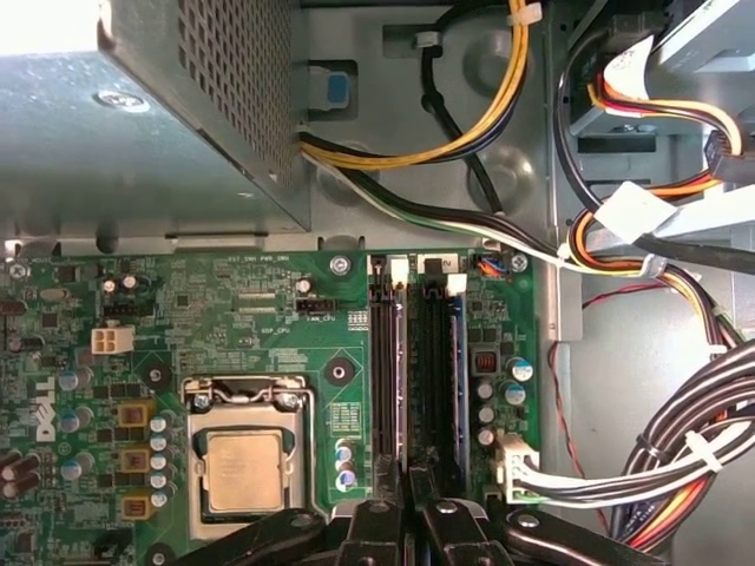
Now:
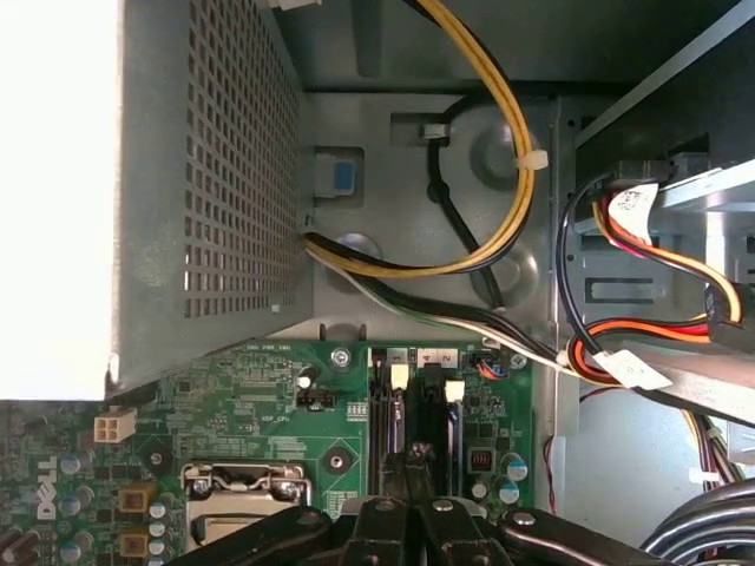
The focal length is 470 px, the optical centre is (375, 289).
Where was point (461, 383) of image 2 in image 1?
[464, 278]
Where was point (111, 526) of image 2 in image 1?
[112, 446]
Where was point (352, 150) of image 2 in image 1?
[345, 63]
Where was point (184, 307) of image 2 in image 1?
[177, 47]
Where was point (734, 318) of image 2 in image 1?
[735, 152]
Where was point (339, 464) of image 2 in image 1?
[341, 374]
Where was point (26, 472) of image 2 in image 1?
[24, 394]
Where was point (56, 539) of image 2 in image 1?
[56, 461]
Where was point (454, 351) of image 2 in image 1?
[455, 256]
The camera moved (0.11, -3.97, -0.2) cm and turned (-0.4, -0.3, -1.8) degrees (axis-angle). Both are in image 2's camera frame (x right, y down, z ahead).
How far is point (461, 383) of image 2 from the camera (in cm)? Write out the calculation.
Match in image 1: (464, 278)
Lens distortion: small
Without the rotation = (464, 278) rotated by (0.4, 0.3, 1.8) degrees = (467, 278)
Disparity in y = 278 − 383 = -105 px
Pixels from centre = 278 − 289 = -11 px
Depth = (focal length × move down − pixels from centre × move ahead) ÷ disparity = (470 × (-3.97) − (-11) × (-0.2)) ÷ (-105) = (-1865.9 − 2.2) ÷ (-105) = -1868.1 ÷ (-105) = 17.8 cm
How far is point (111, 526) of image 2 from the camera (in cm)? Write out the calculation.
Match in image 1: (112, 446)
Lens distortion: small
Without the rotation = (112, 446) rotated by (0.4, 0.3, 1.8) degrees = (111, 434)
Disparity in y = 434 − 526 = -92 px
Pixels from centre = 434 − 289 = 145 px
Depth = (focal length × move down − pixels from centre × move ahead) ÷ disparity = (470 × (-3.97) − 145 × (-0.2)) ÷ (-92) = (-1865.9 − (-29)) ÷ (-92) = -1836.9 ÷ (-92) = 20.0 cm
